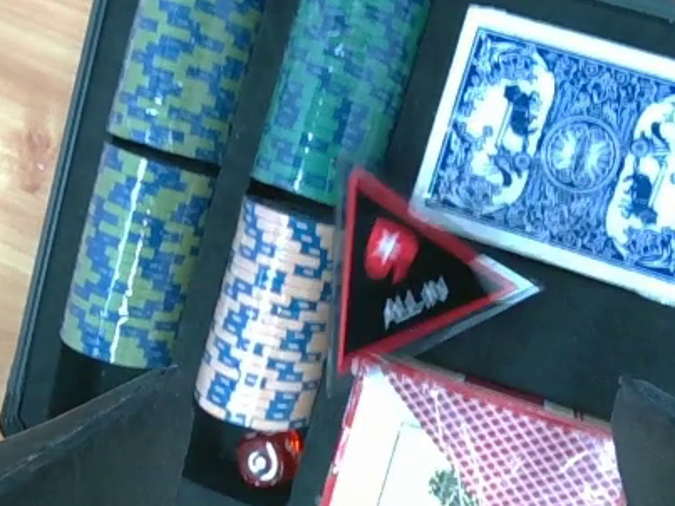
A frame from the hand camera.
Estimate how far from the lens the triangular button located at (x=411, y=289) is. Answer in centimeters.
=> 20.8 cm, roughly.
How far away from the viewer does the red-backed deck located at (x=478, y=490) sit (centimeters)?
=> Close to 21.3 cm.
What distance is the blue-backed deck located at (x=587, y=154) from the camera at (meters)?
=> About 0.202 m from the camera.
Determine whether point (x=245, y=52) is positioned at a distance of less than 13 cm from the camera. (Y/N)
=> N
